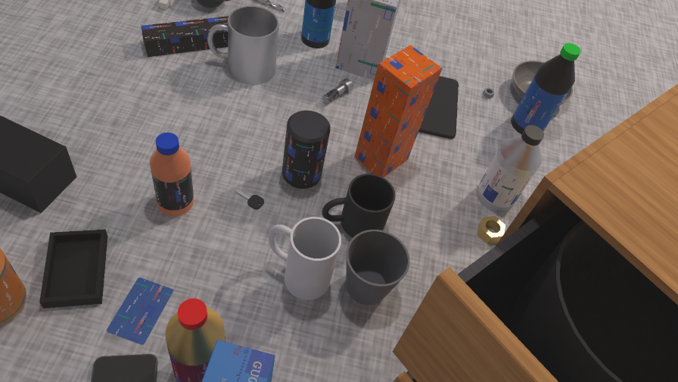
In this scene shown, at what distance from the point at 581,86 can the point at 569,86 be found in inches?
9.64

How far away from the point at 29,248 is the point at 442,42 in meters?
0.873

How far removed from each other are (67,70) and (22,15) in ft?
0.592

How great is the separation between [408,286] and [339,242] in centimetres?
16.7

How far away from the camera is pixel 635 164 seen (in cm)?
44.4

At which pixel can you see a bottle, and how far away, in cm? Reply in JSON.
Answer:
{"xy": [172, 176], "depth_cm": 79.4}

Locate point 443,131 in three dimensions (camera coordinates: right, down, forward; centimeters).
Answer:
(19.2, -10.9, 105.1)

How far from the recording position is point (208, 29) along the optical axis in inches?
42.47

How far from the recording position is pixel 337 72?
1.118 meters

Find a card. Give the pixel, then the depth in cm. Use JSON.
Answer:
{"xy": [140, 311], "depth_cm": 77.4}

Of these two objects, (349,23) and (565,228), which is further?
(349,23)

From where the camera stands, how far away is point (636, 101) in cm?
119.9

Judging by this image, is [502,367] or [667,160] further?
[667,160]

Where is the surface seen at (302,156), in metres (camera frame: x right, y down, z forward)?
(-0.056, -0.052, 0.867)

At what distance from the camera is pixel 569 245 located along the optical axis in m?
0.497

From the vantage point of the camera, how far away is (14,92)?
0.970 meters

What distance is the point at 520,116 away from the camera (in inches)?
42.08

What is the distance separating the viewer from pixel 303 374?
29.78 inches

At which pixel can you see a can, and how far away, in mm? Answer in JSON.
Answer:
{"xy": [305, 148], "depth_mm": 853}

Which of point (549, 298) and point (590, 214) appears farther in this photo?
point (549, 298)
